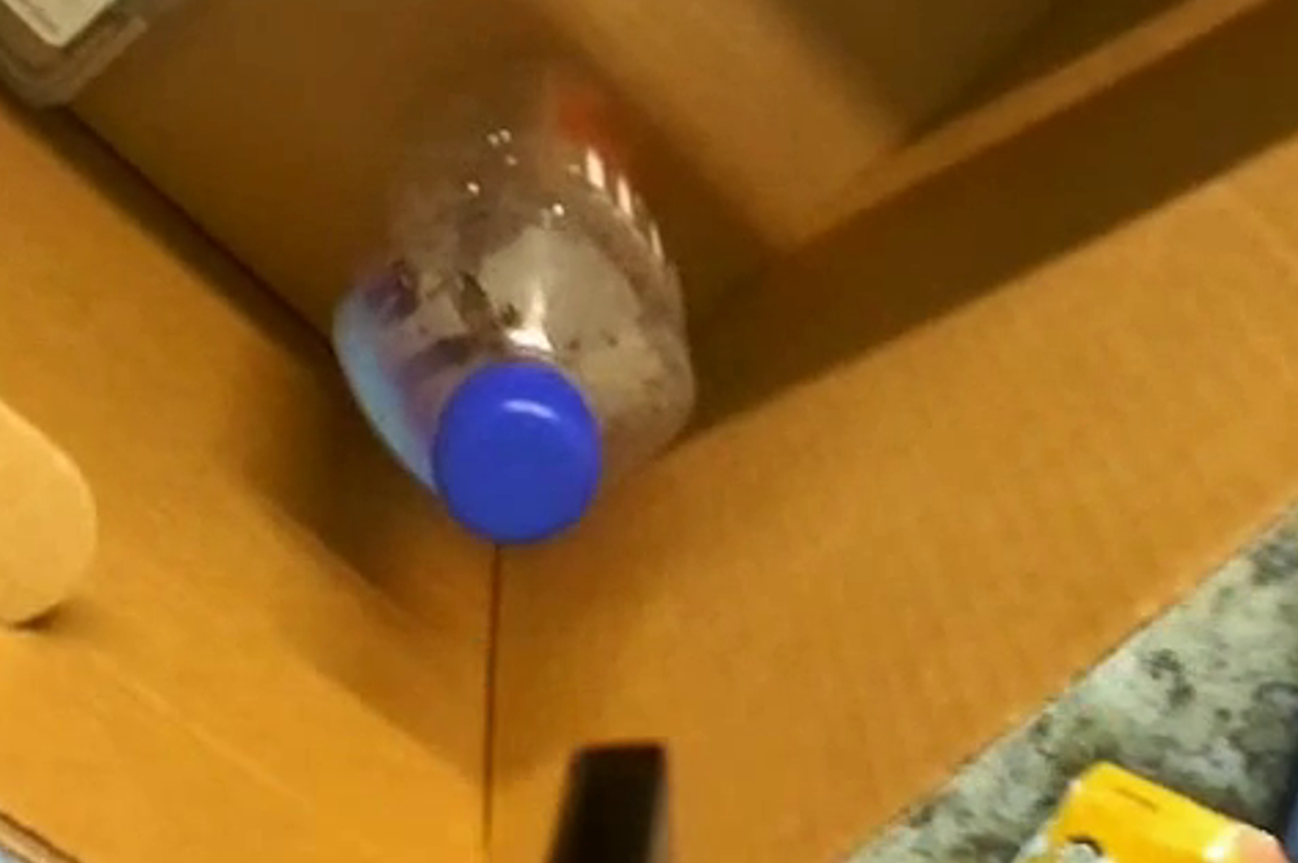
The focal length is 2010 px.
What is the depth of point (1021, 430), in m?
0.38
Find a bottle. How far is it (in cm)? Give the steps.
Pixel: (529, 287)
Edge pixels: (354, 386), (667, 251)
Span in the image = sqrt((667 - 354)^2 + (386 - 251)^2) = 341 px
Real span ≈ 7.0 cm
Distance from the camera = focal length * real span / span in the image = 2010 * 7.0 / 341 = 41.3 cm
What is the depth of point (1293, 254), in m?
0.35
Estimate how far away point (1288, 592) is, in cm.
47.1
